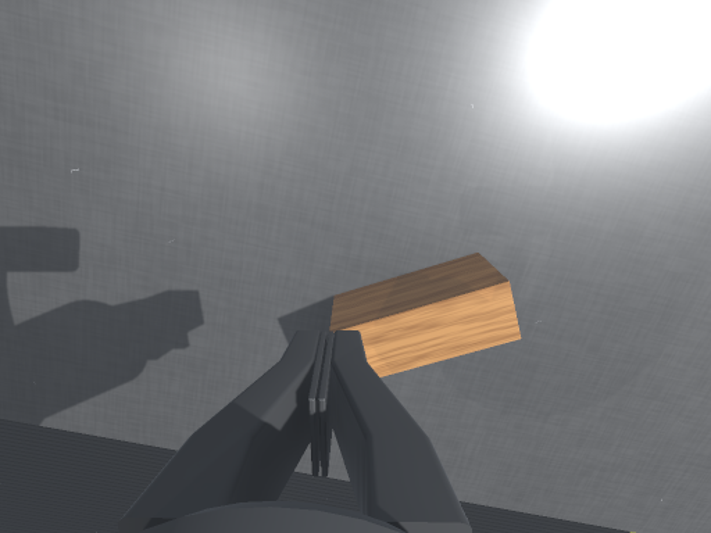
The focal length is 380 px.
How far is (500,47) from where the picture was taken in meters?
0.211

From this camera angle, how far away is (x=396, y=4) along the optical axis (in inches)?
8.03

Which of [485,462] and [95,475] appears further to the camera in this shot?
[95,475]

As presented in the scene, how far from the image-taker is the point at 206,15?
206 mm

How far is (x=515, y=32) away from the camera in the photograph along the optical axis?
20.8cm

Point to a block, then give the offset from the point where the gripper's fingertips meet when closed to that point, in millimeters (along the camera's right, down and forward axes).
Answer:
[429,314], offset (48, -5, 85)

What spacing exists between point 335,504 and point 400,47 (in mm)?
1500

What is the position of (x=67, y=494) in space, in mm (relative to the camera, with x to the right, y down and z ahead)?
(-1012, 802, 1336)

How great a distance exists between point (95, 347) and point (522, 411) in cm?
31.8

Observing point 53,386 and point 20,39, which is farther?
point 53,386

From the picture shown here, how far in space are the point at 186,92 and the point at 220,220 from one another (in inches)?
2.95

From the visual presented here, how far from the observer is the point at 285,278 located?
25.4cm

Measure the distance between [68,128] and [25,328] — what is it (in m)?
0.145

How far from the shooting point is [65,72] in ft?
0.703

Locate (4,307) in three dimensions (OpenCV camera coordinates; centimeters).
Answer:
(-24.0, 2.8, 26.1)

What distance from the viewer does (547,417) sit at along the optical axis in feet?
0.955

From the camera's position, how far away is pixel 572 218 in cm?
24.2

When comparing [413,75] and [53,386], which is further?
[53,386]
